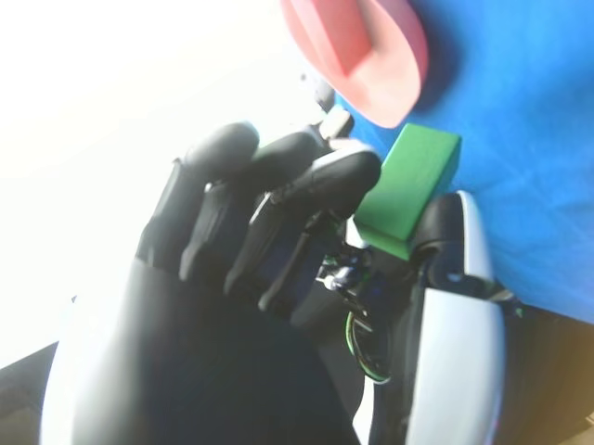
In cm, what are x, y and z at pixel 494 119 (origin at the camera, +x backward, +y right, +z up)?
(-17.7, 10.8, 7.6)

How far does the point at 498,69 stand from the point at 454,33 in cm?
2.8

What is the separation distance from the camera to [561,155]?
6.19 inches

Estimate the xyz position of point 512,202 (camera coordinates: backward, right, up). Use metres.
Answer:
(-0.229, 0.152, 0.036)

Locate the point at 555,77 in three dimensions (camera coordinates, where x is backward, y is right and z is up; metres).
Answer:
(-0.129, 0.105, 0.073)

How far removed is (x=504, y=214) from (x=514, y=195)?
0.117 ft

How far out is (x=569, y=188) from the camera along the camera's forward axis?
171mm

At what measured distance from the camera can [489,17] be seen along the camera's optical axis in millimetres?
131

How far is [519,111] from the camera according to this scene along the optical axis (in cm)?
15.8

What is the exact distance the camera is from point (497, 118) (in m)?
0.174

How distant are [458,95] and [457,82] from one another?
0.010 metres

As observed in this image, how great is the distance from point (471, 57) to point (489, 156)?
0.074m

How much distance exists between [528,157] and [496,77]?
53 mm

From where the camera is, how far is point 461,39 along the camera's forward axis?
15.1cm

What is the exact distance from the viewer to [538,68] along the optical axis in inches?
5.17

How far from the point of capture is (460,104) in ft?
0.626

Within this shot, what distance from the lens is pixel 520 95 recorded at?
15.0cm
